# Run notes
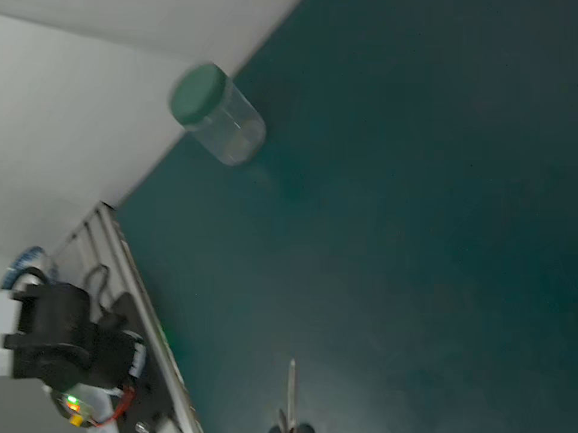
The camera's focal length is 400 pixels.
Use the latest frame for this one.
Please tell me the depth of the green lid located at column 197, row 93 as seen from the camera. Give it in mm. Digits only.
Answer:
499
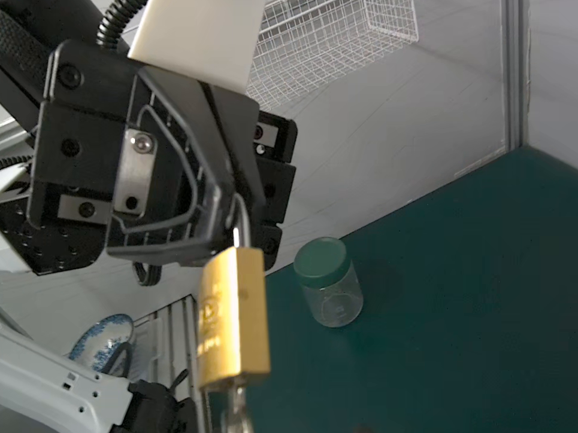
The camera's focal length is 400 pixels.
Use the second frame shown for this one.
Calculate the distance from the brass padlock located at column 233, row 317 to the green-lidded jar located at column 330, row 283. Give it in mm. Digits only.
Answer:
496
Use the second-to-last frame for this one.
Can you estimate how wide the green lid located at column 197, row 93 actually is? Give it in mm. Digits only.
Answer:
80
